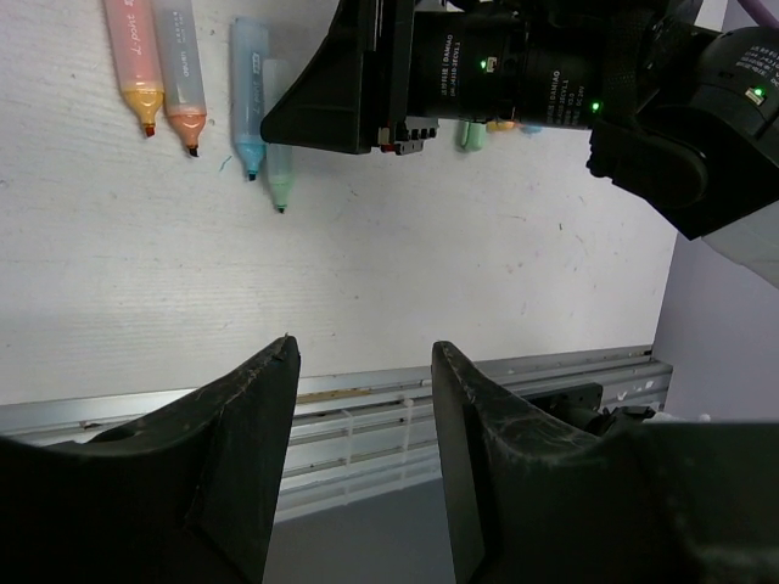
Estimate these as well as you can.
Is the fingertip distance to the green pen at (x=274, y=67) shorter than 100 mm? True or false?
False.

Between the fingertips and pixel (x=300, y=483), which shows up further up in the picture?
The fingertips.

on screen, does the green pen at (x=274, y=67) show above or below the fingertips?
Above.

